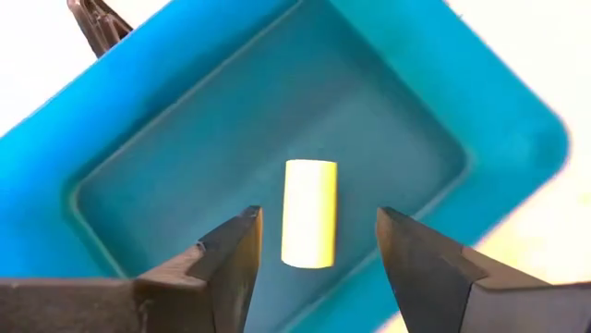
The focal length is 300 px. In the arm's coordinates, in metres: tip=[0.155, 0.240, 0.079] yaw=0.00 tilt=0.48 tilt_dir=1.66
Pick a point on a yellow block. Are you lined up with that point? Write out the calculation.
Yellow block: at (309, 213)
Where the gripper would land: (320, 216)
Gap right in the picture: about -0.006 m
Gap up in the picture: about 0.002 m
Picture right, in the arm's axes = (cos(yaw), sin(yaw)) = (cos(0.00), sin(0.00)) = (1.000, 0.000)
Picture up, in the arm's axes = (-sin(yaw), cos(yaw)) = (0.000, 1.000)
Move = gap right * picture right + gap up * picture up = -0.006 * (1.000, 0.000) + 0.002 * (0.000, 1.000) = (-0.006, 0.002) m
New position = tip + move = (0.155, 0.240) + (-0.006, 0.002) = (0.149, 0.242) m
Length of the move = sqrt((-0.006)^2 + 0.002^2) = 0.006 m
Lined up (within 0.02 m)? 0.006 < 0.02, so yes
